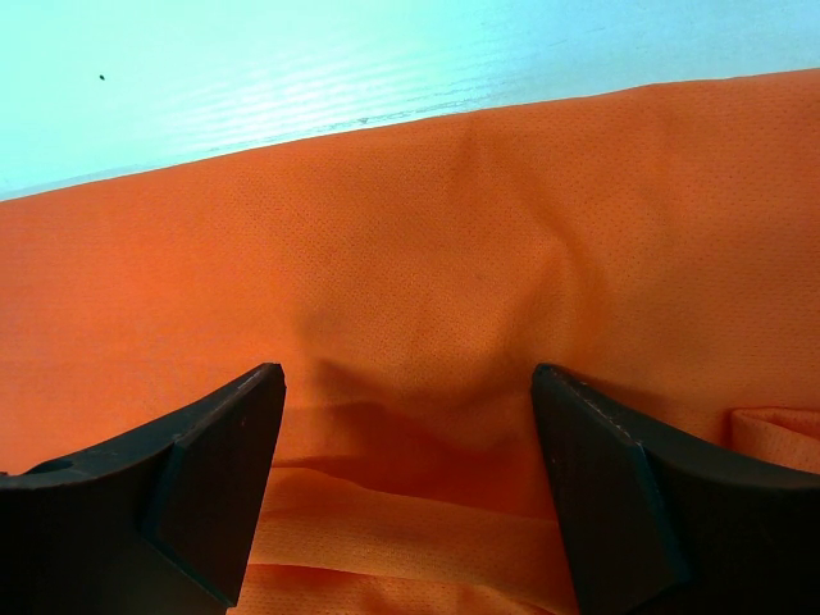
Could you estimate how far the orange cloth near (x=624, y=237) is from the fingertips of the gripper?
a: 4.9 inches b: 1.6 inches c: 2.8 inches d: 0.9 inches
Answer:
c
